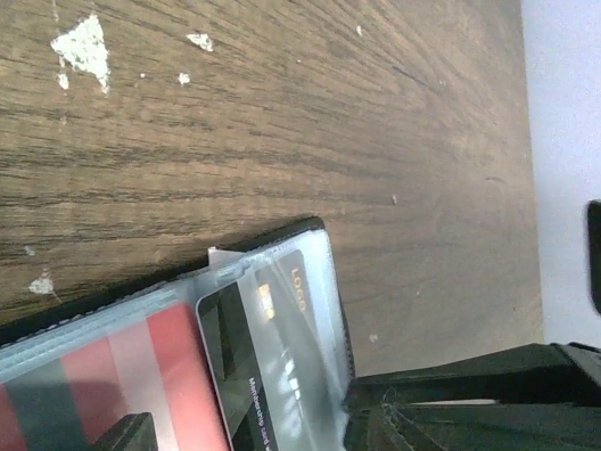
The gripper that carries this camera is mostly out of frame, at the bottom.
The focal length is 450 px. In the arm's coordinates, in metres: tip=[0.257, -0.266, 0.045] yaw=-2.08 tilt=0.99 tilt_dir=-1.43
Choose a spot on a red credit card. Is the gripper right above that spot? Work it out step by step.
Red credit card: at (35, 420)
Where the gripper would land: (186, 423)
Offset right in the picture ≈ -0.037 m
Offset up in the picture ≈ 0.007 m
Picture right, in the arm's axes = (cos(yaw), sin(yaw)) = (cos(-2.08), sin(-2.08)) = (-0.487, -0.873)
Picture up, in the arm's axes = (-sin(yaw), cos(yaw)) = (0.873, -0.487)
Move = offset right · picture right + offset up · picture up = -0.037 · (-0.487, -0.873) + 0.007 · (0.873, -0.487) = (0.024, 0.029) m
New position = tip + move = (0.257, -0.266) + (0.024, 0.029) = (0.281, -0.237) m
Length of the move = √(0.024² + 0.029²) = 0.038 m
Lined up (within 0.02 m)? 0.038 ≥ 0.02, so no
